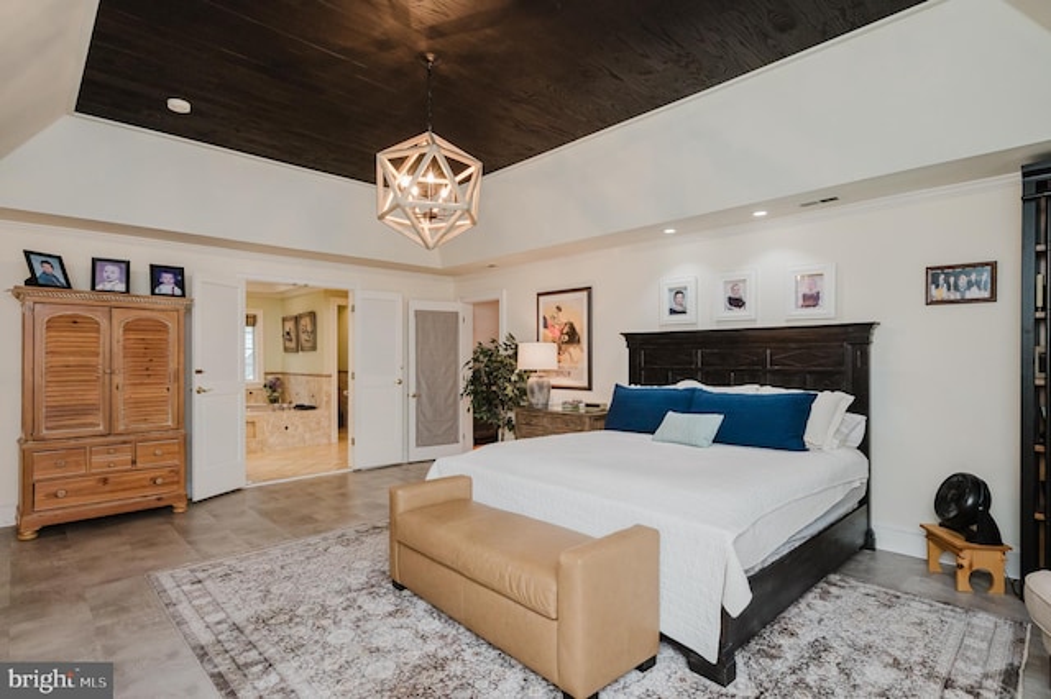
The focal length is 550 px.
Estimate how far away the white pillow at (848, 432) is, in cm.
360.5
